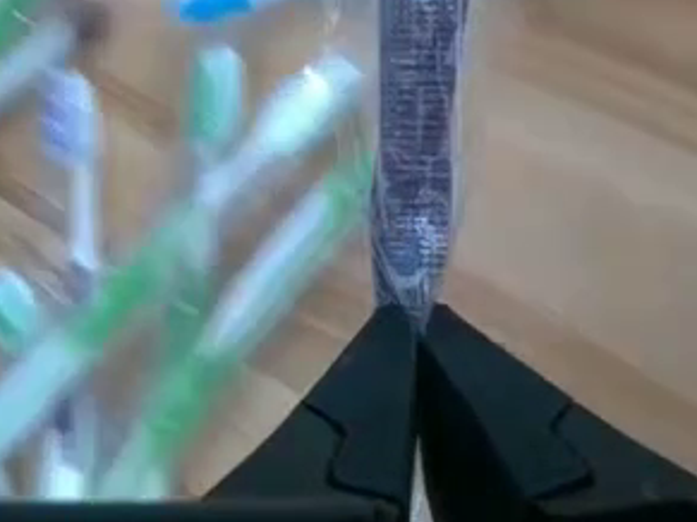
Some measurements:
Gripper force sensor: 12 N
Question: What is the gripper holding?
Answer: It is holding a dark strip-like item with rows of fine pale markings, in clear plastic wrapping.

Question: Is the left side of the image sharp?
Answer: No, it's blurry

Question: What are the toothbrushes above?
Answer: A light wooden surface

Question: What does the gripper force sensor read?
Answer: 12 N

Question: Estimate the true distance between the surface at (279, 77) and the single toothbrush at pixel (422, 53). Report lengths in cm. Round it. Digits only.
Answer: 13

